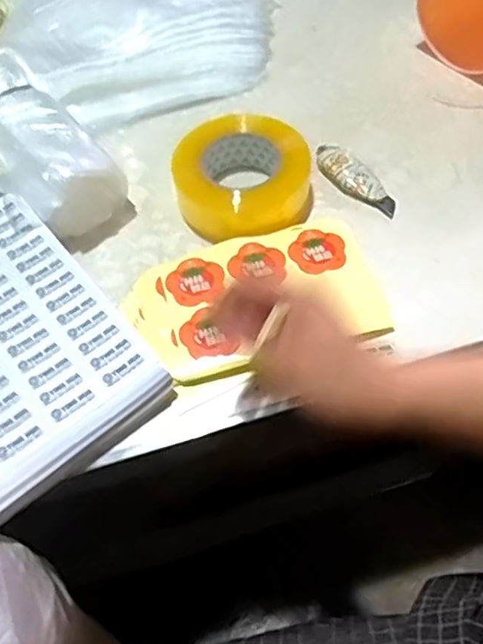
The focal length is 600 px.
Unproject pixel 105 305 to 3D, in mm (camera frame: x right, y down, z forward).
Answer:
(-120, -15, 526)

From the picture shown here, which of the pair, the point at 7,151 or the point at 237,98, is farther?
the point at 237,98

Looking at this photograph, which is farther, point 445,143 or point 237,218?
point 445,143

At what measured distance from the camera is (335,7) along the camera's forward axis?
2.673 ft

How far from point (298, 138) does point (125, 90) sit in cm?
23.9

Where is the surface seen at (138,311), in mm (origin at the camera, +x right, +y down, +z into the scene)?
(-97, -10, 562)

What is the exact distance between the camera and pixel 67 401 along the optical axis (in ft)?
1.571

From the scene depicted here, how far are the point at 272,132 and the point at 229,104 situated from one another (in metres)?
0.140

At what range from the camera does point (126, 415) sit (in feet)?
1.589

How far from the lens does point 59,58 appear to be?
71.4cm

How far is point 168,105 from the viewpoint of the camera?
27.96 inches

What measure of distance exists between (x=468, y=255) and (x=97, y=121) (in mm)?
441

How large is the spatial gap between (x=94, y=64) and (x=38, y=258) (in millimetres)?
291

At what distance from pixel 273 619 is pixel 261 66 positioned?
740 millimetres

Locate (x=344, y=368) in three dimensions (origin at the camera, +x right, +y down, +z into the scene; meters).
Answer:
(0.068, 0.031, 0.396)

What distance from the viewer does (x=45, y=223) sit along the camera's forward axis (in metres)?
0.580

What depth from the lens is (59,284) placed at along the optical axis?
0.541 meters

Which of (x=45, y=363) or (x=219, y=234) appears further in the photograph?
(x=219, y=234)

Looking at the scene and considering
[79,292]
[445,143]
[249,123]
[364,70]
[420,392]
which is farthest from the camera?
[364,70]

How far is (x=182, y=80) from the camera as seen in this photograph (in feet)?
2.350

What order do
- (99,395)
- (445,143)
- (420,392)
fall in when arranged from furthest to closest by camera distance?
(445,143)
(99,395)
(420,392)

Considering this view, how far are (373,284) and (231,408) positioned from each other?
0.595ft

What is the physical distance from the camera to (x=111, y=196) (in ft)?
1.955
